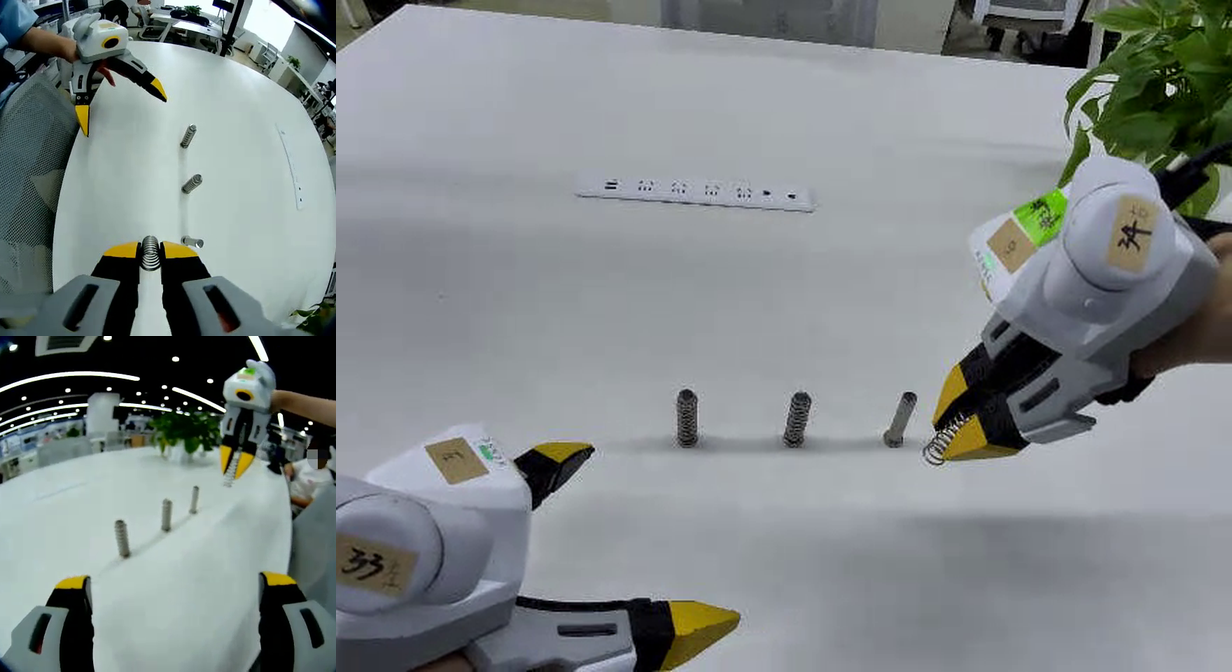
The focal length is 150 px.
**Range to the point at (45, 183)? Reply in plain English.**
The point at (45, 183) sits about 20.8 centimetres away.

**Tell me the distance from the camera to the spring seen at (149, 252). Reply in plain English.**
Roughly 9.8 centimetres.

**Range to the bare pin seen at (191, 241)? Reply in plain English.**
Approximately 17.8 centimetres.

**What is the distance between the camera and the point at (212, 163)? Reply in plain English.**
28.1 centimetres or so.

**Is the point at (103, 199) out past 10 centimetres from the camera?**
yes

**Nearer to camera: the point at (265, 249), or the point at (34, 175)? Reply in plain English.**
The closer one is the point at (34, 175).

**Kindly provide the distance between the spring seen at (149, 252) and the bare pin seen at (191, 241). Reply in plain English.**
About 9.8 centimetres, straight-line.

